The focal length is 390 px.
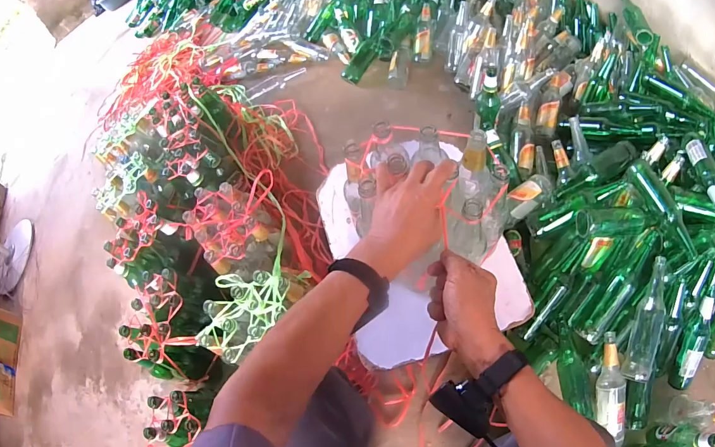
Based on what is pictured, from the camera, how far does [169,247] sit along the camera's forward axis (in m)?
0.94

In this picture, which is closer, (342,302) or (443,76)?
(342,302)

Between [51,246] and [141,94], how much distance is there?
2.664ft

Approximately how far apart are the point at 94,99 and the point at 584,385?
2540 mm

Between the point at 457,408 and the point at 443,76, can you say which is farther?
the point at 443,76

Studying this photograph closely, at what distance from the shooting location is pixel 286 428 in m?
0.29

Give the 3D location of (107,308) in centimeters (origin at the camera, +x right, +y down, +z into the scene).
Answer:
(-85.7, 26.0, 110.6)

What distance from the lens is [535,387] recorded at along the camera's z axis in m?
0.33

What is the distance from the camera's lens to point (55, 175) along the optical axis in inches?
61.46

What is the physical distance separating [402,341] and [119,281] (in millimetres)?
981

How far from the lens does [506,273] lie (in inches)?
27.44

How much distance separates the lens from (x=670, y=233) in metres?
0.64

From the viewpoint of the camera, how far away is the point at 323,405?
1.413 feet

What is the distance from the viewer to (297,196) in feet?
3.58

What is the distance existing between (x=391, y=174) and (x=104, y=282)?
1154 mm

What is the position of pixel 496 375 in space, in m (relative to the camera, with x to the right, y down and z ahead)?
(0.134, 0.147, 0.341)

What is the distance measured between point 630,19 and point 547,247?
0.77 meters

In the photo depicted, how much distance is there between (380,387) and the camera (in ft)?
2.65

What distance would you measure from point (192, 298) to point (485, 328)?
0.72m

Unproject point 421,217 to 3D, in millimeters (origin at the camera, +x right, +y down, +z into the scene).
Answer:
(73, -7, 447)
